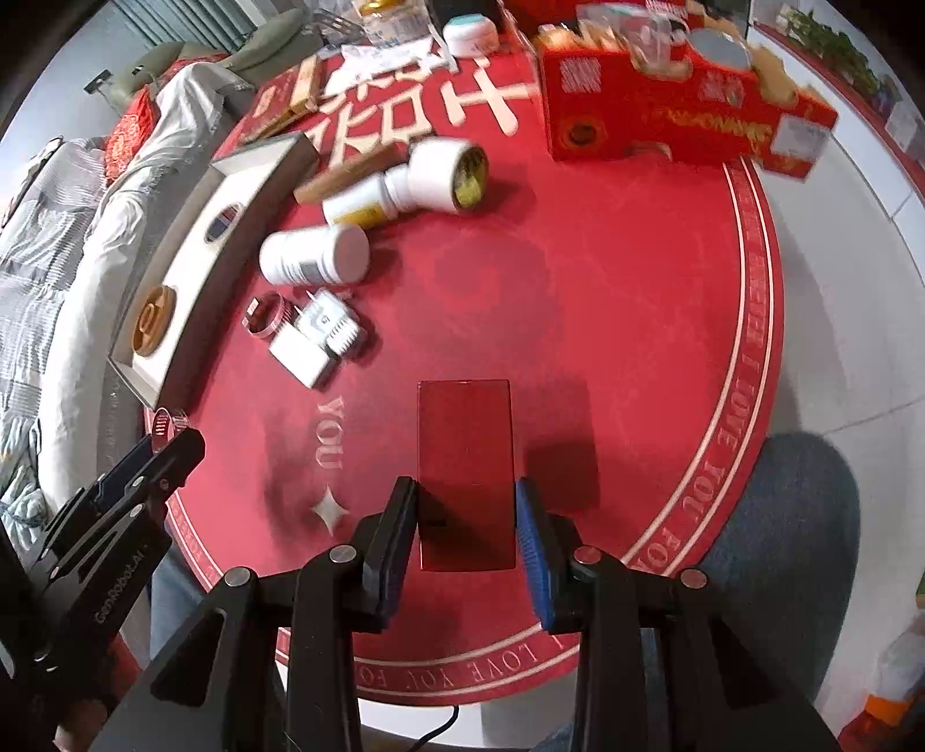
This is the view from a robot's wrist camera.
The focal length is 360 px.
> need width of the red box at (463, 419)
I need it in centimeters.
3.0 cm
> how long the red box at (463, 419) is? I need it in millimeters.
64 mm
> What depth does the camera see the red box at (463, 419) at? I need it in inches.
4.6 in
